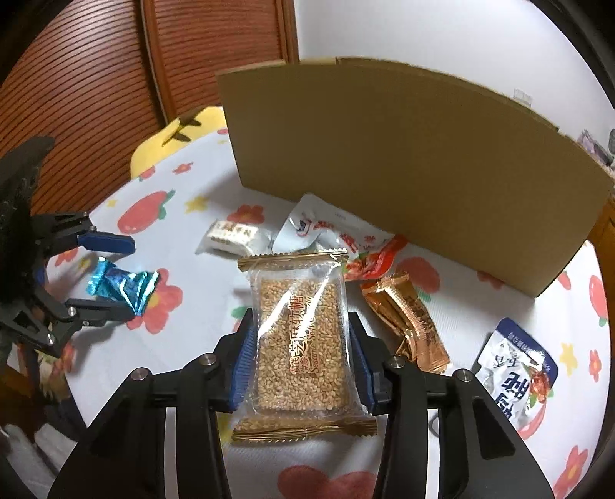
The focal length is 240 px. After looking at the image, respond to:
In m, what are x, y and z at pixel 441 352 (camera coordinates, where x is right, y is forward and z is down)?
(0.075, 0.103, 0.053)

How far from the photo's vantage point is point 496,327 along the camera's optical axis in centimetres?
11.6

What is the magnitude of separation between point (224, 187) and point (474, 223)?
236 millimetres

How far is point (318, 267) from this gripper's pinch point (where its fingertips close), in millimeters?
32

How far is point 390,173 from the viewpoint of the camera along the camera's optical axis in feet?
0.456

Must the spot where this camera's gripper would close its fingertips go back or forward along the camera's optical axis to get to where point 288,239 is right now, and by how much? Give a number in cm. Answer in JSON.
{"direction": "forward", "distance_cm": 3.2}

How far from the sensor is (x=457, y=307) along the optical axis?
13.1cm

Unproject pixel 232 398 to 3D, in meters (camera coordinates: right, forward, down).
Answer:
(-0.022, 0.064, 0.046)

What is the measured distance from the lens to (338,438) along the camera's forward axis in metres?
0.090

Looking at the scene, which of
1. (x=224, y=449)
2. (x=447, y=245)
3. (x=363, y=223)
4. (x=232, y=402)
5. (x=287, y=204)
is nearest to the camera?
(x=232, y=402)

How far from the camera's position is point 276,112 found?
14.9cm

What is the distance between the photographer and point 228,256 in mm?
174

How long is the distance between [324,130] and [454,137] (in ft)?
0.271

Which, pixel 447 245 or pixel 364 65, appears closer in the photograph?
pixel 364 65

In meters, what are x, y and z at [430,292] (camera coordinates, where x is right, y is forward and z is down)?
(0.087, 0.141, 0.026)

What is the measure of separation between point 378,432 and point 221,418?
0.081 metres

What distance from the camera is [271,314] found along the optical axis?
0.357 ft

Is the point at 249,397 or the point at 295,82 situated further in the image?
the point at 295,82

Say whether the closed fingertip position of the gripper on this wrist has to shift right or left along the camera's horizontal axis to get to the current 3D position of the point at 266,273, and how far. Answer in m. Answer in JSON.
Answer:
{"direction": "left", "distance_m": 0.019}

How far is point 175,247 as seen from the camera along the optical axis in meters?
0.185

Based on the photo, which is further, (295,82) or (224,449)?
(295,82)

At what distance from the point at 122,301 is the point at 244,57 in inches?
41.66

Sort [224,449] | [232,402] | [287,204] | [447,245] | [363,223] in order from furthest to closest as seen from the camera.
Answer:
[287,204] > [363,223] > [447,245] > [224,449] > [232,402]

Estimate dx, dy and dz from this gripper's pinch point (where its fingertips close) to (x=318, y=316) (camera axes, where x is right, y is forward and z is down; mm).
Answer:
(7, -23, -8)

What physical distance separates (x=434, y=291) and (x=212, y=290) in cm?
15.2

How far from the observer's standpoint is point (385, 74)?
9.3 cm

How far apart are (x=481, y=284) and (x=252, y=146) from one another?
0.218 meters
